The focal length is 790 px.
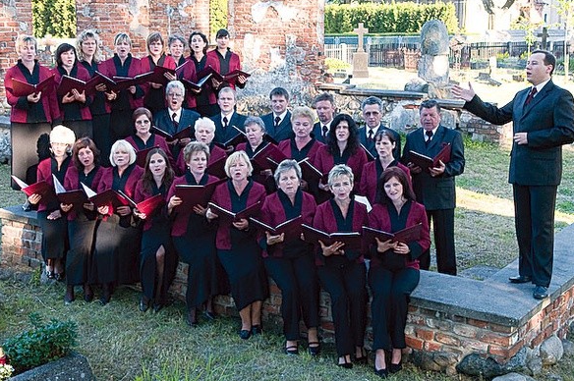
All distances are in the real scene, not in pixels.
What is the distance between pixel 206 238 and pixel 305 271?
3.40 feet

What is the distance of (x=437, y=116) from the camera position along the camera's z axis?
22.4 feet

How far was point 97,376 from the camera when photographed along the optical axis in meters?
5.48

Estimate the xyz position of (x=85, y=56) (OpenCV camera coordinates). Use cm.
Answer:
(-214, -142, 841)

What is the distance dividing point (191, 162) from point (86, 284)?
1500 millimetres

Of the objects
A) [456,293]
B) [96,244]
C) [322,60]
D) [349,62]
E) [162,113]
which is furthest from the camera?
[349,62]

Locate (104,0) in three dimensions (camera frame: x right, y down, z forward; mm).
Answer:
(-3629, -3786, 15735)

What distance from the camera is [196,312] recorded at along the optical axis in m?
6.51

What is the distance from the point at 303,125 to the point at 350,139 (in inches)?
18.1

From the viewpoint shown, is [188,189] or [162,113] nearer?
[188,189]

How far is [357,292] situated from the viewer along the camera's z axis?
5711mm

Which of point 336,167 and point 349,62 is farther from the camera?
point 349,62

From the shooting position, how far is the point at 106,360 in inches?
225

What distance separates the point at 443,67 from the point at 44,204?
458 inches

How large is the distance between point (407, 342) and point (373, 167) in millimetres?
1663

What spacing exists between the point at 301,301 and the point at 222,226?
3.02ft

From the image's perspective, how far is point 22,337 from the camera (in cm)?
489

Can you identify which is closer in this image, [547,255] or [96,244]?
[547,255]

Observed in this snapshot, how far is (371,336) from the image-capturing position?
5.80 metres

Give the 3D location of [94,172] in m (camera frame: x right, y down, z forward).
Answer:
(-1.67, -0.16, 6.93)

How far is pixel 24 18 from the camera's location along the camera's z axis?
14320 mm

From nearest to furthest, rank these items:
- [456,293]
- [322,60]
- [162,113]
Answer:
[456,293]
[162,113]
[322,60]

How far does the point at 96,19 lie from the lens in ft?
51.8
